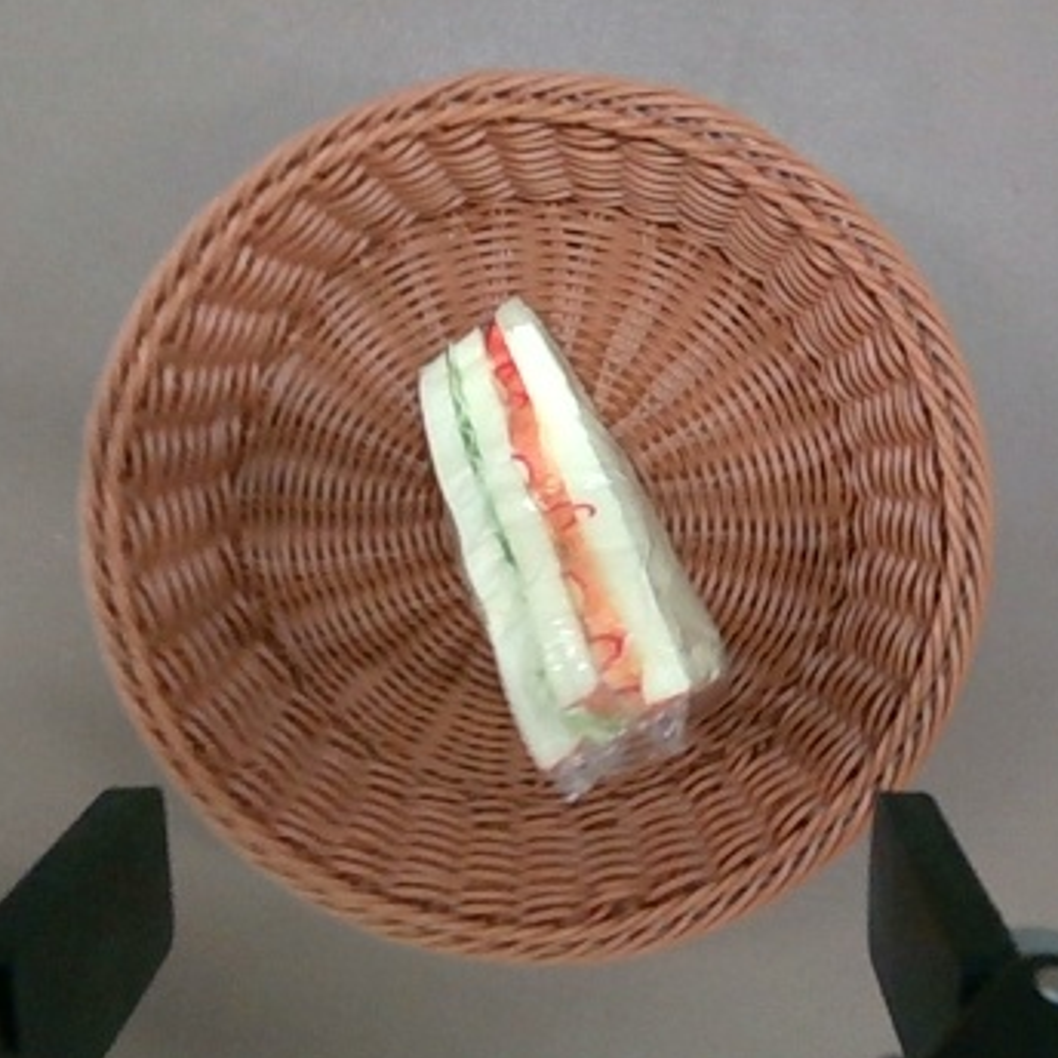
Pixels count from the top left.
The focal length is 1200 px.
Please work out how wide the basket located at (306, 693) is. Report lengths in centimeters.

The basket located at (306, 693): about 29cm.

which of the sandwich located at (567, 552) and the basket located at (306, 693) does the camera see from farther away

It would be the basket.

